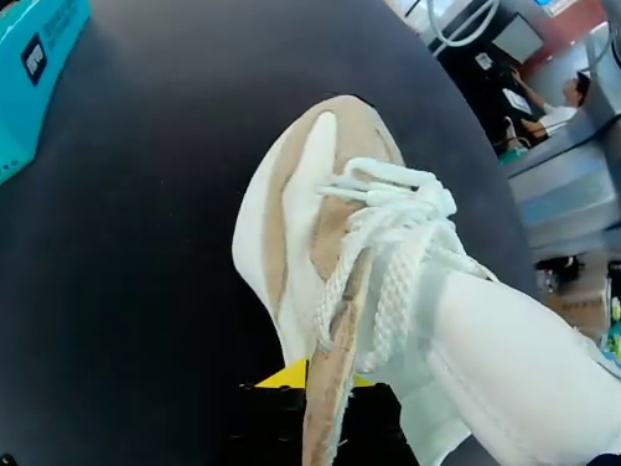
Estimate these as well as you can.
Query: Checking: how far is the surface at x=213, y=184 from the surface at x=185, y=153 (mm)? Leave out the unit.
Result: 41
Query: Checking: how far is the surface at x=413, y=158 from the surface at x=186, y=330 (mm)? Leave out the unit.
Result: 287
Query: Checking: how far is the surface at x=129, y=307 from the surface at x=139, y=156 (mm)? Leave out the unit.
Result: 127
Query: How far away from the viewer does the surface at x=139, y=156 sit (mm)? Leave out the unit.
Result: 188
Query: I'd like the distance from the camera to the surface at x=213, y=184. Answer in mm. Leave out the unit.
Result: 203
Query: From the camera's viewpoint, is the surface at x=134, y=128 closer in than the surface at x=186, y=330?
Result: No.
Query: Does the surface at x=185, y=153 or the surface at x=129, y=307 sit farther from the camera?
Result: surface at x=185, y=153
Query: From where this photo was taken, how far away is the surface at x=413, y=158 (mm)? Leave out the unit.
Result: 282
